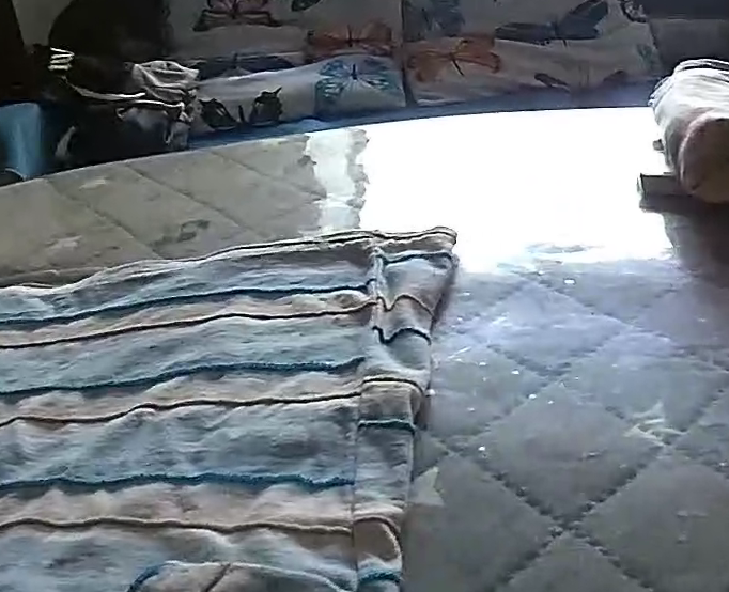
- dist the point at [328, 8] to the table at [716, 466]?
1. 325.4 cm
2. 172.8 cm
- 2
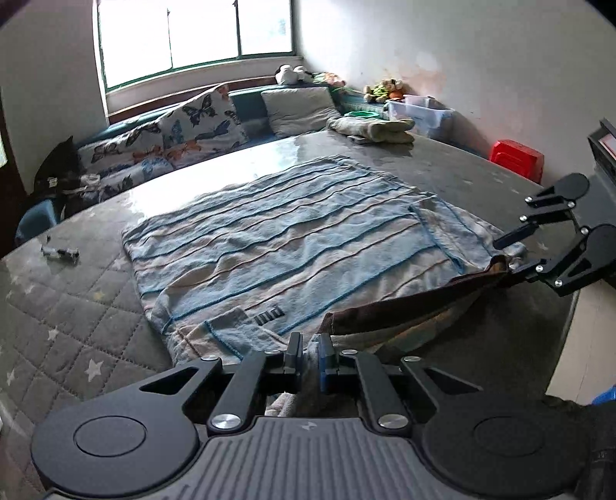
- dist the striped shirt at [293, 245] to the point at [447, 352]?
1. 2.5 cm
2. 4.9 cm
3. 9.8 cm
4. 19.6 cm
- 4
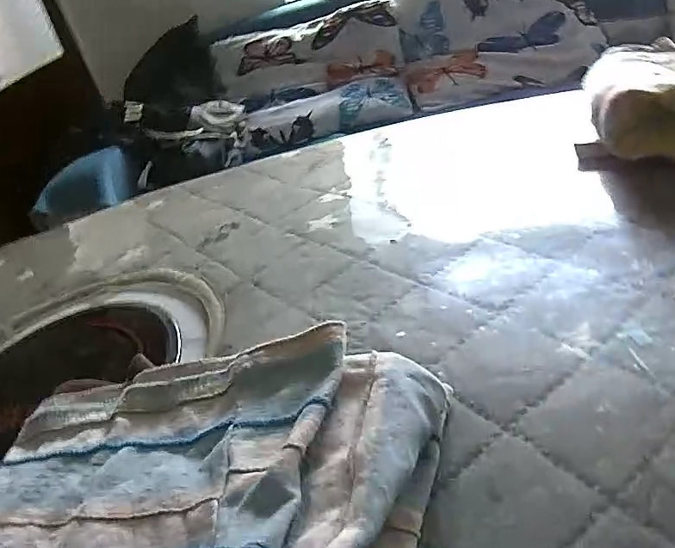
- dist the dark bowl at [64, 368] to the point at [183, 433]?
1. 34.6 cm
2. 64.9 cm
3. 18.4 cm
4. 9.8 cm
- 3
